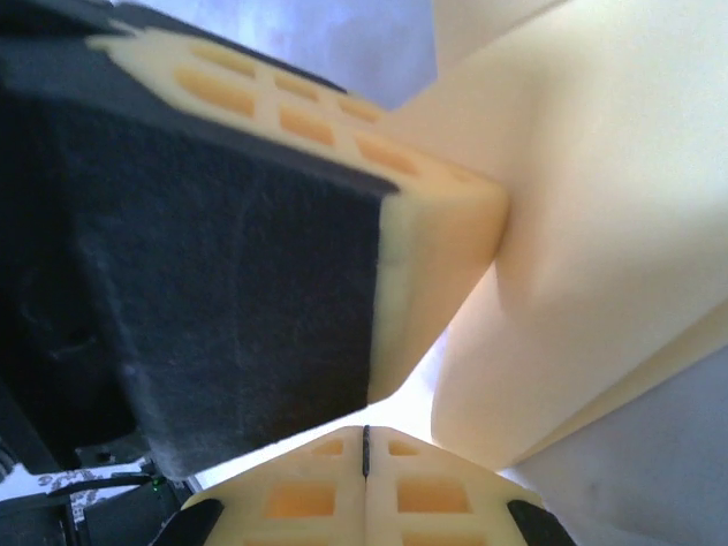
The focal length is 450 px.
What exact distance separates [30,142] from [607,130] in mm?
73

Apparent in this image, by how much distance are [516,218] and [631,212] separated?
0.020 m

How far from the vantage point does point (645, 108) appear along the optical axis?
2.51 inches

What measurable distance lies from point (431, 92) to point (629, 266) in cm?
5.1

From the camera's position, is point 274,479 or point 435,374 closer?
point 274,479

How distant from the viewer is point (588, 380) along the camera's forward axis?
77 millimetres

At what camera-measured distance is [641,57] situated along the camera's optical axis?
0.063 m

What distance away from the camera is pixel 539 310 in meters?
0.082

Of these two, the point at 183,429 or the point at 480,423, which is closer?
the point at 183,429

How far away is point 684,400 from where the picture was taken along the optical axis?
6.5 centimetres

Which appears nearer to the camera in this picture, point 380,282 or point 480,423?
point 380,282

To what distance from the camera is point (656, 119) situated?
63 millimetres

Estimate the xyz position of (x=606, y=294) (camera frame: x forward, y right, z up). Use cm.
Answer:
(7.2, 3.9, -0.3)

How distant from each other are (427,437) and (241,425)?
0.204ft

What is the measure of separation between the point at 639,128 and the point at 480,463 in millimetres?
73

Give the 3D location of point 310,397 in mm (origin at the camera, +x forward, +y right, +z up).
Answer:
(67, -8, -18)

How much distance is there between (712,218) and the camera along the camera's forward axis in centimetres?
5.9

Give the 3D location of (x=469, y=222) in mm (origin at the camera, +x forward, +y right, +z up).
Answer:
(66, 15, 7)

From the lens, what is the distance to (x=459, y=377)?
0.331 ft

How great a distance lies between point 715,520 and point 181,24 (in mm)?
111

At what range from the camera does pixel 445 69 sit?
0.299 ft
